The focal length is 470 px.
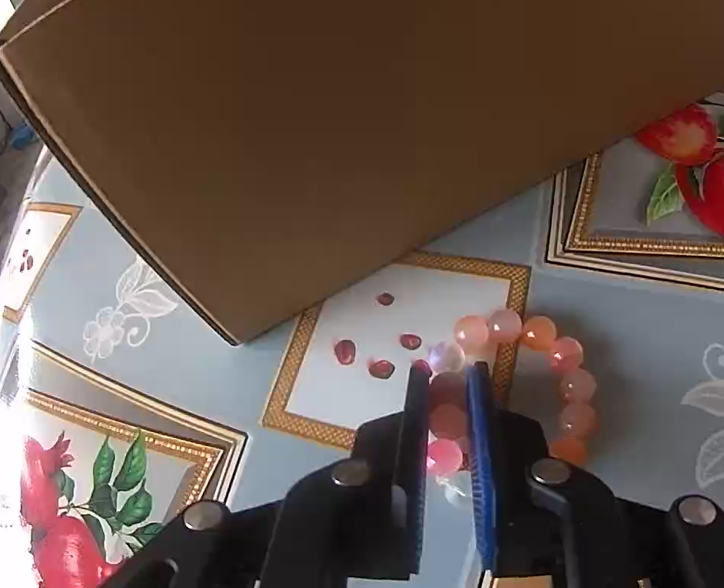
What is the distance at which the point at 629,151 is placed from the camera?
0.502 feet

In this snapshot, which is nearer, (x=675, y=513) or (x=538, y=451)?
(x=675, y=513)

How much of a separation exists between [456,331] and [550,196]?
0.061 m

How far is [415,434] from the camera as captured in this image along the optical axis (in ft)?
0.299

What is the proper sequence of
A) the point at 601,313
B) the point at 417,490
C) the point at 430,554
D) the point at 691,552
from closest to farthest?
the point at 691,552 → the point at 417,490 → the point at 430,554 → the point at 601,313

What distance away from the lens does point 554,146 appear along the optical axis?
0.453ft

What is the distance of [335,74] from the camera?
0.282 feet

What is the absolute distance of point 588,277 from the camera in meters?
0.133

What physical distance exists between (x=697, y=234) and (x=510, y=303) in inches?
2.87

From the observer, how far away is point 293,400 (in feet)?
0.444

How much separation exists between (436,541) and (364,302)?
7.4 centimetres

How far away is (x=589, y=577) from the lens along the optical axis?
51 mm

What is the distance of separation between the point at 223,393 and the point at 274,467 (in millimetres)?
29

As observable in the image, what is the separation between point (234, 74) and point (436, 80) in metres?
0.046

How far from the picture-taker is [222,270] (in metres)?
0.117

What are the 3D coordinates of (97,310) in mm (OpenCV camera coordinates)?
(-107, 8, 169)

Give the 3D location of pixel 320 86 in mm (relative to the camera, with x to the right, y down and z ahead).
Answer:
(-9, -41, 87)

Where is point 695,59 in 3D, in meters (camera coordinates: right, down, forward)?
(0.124, -0.090, 0.130)

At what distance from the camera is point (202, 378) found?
14.5 centimetres

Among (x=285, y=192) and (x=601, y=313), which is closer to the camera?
(x=285, y=192)

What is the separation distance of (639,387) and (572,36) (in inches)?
3.87

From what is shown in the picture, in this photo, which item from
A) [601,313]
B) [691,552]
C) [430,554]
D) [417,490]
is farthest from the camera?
[601,313]

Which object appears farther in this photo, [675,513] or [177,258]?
[177,258]
